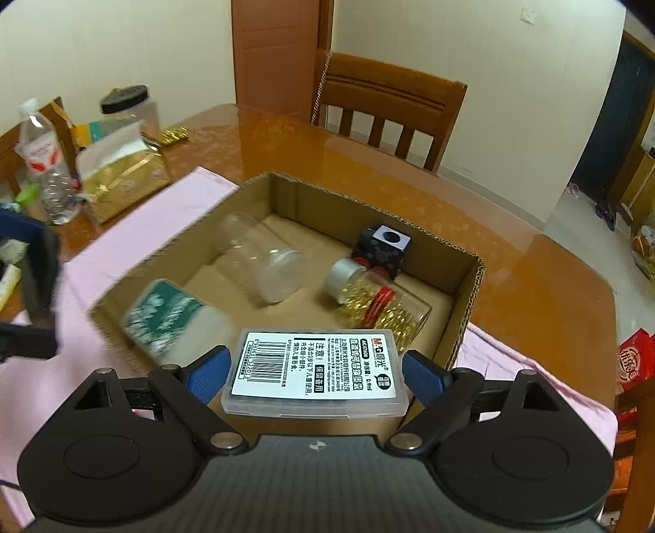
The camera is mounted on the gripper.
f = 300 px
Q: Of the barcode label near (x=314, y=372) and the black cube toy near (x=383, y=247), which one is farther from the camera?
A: The black cube toy is the farther one.
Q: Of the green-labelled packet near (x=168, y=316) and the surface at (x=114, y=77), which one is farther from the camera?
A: The surface at (x=114, y=77) is the farther one.
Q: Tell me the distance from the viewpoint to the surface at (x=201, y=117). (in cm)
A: Roughly 60.1 centimeters.
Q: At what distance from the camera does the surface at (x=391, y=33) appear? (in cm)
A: Looks like 138.7 centimeters.
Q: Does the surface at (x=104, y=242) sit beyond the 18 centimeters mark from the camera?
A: yes
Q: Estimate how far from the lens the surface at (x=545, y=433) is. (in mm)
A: 49 millimeters.
